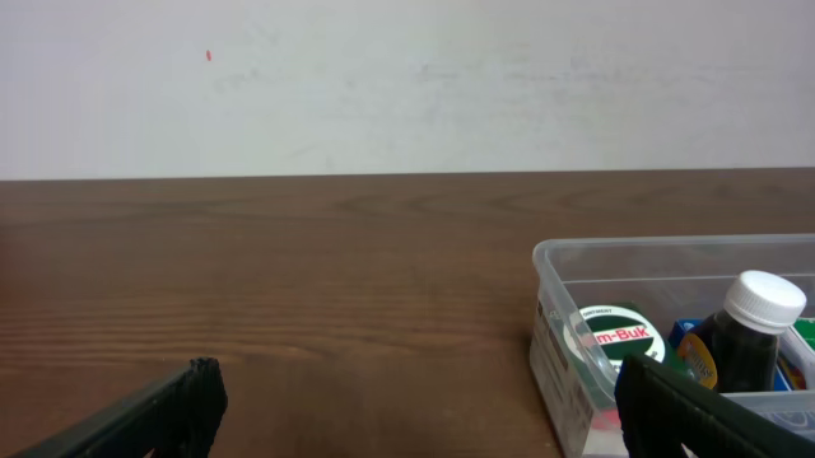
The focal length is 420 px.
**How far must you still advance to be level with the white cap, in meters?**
roughly 0.098 m

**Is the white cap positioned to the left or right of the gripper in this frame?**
right

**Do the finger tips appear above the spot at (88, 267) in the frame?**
no

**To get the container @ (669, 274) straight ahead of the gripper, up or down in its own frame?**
down

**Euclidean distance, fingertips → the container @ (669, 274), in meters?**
roughly 0.276 m

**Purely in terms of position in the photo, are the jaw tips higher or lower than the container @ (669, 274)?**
lower

